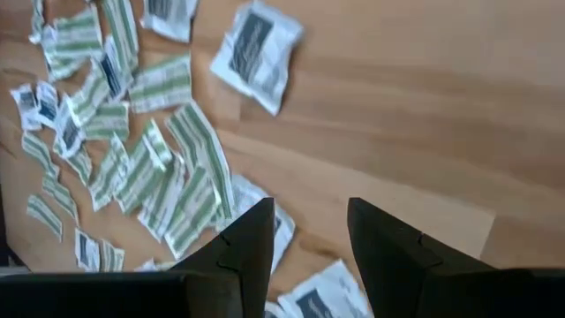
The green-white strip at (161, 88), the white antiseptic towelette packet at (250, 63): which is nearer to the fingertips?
The white antiseptic towelette packet
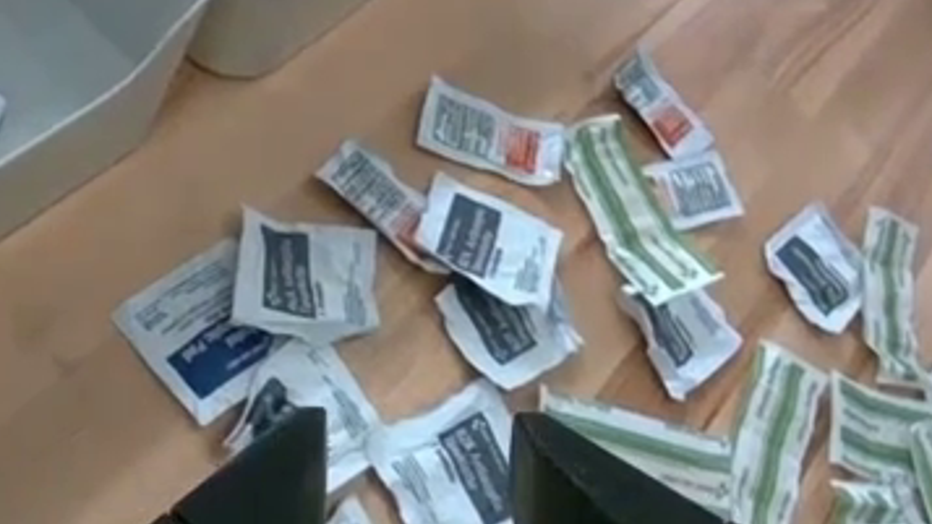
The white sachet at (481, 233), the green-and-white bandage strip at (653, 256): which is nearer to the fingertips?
The white sachet
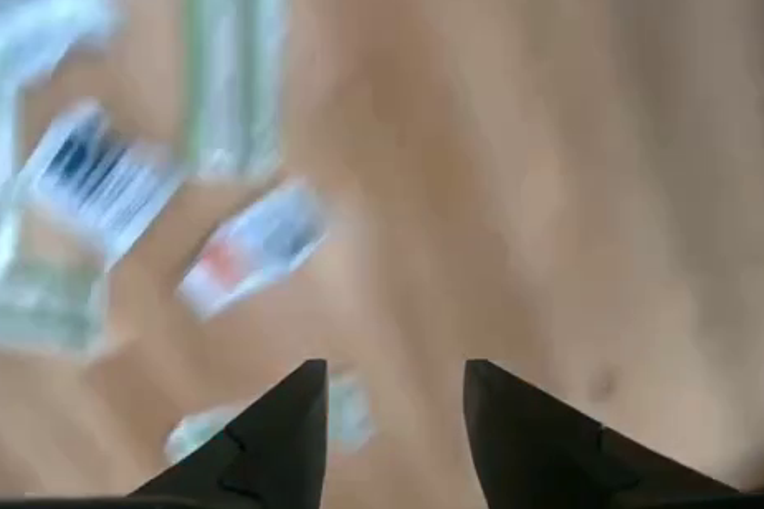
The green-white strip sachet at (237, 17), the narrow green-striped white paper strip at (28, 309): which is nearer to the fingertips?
The green-white strip sachet
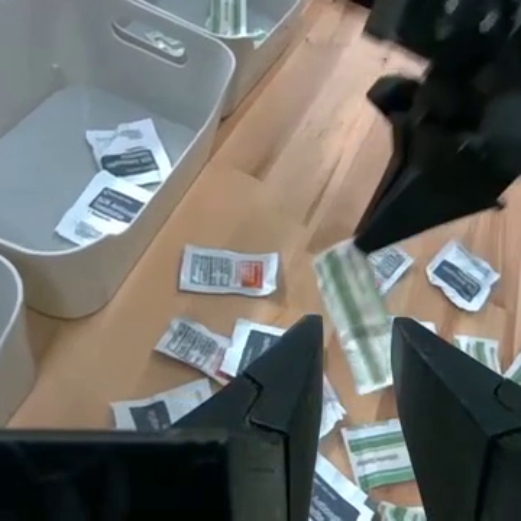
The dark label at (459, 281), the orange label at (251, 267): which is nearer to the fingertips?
The orange label
